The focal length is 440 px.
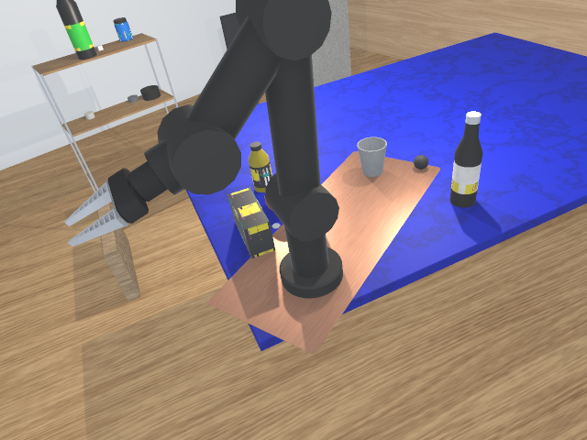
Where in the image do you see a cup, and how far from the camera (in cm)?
(371, 158), 117.5 cm

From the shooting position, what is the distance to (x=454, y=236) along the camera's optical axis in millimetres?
991

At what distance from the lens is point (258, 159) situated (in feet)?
3.86

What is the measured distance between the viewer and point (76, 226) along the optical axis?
8.720 ft

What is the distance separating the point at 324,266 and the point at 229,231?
0.32 metres

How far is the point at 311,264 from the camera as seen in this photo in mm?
877

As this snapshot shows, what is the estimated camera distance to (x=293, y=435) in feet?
4.88

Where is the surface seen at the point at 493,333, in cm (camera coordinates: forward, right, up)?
(169.4, 77.7, -43.9)

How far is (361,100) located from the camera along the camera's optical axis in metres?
1.64

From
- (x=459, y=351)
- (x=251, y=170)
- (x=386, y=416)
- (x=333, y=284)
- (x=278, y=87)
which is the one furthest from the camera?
(x=459, y=351)

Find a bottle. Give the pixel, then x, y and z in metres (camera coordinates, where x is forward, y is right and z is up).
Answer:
(467,164), at (0.992, 0.395, 0.126)

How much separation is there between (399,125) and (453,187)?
0.46m

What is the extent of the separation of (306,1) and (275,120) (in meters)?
0.18

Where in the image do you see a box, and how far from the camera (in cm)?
[251, 223], 98.3 cm

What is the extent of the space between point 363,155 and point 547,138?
1.801 ft

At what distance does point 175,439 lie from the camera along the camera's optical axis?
153.0cm

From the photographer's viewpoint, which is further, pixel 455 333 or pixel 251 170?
pixel 455 333

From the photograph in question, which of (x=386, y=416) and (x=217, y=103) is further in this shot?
(x=386, y=416)

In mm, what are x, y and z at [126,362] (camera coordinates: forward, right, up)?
(1817, -696, -593)

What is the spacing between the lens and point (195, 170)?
0.63 m
